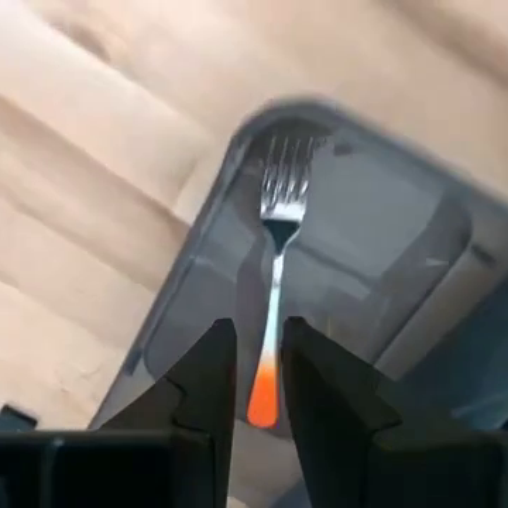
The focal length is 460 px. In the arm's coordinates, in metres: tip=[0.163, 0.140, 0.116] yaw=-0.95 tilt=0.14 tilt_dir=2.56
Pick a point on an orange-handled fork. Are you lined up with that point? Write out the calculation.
Orange-handled fork: pixel (287, 170)
Spot straight below the gripper: (275, 190)
Offset right in the image ≈ 0.005 m
Offset up in the image ≈ 0.010 m
Image right, in the arm's axes = (cos(yaw), sin(yaw)) = (cos(-0.95), sin(-0.95)) = (0.582, -0.813)
Image up, in the arm's axes = (-sin(yaw), cos(yaw)) = (0.813, 0.582)
Move = offset right × image right + offset up × image up = 0.005 × (0.582, -0.813) + 0.010 × (0.813, 0.582) = (0.011, 0.002) m
New position = tip + move = (0.163, 0.140) + (0.011, 0.002) = (0.174, 0.142) m
Length of the move = √(0.011² + 0.002²) = 0.011 m
Lined up (within 0.02 m)? 0.011 < 0.02, so yes
